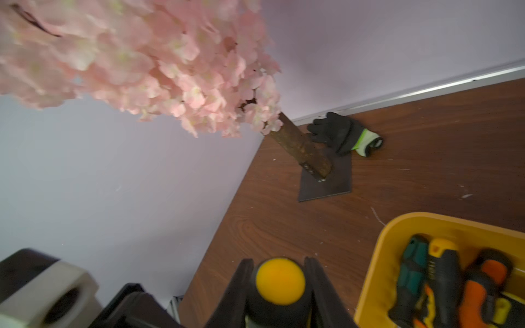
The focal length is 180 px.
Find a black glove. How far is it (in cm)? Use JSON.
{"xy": [338, 131], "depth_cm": 47.1}
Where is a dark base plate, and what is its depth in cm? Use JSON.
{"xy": [314, 189], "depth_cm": 46.6}
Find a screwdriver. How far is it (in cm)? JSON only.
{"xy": [411, 278], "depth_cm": 22.8}
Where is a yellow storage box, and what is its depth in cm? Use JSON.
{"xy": [474, 236], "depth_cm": 20.6}
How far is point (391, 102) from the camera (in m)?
0.425
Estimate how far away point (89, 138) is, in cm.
49.3
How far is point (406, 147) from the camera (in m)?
0.353
